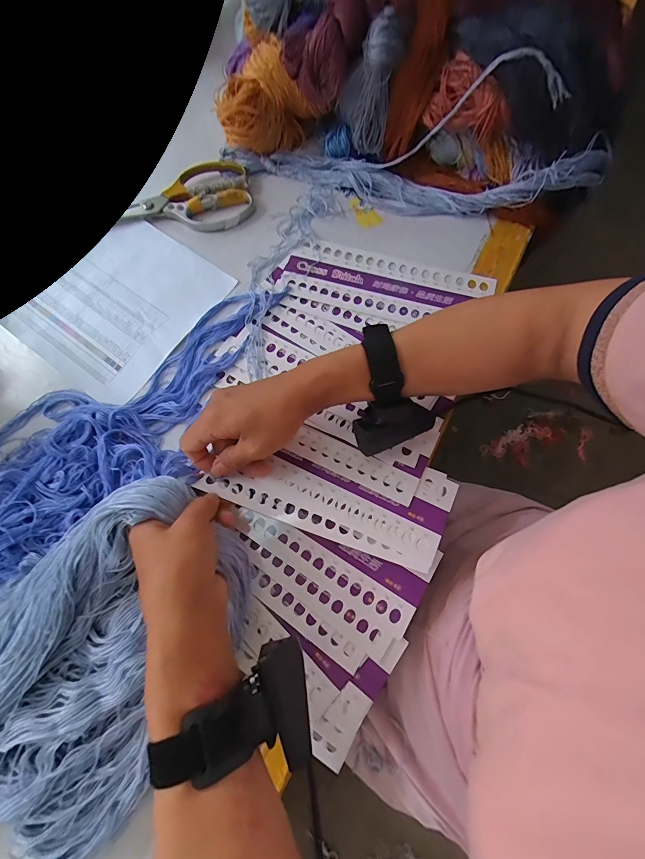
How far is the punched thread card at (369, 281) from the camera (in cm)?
42.4
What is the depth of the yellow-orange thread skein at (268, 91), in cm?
45.1
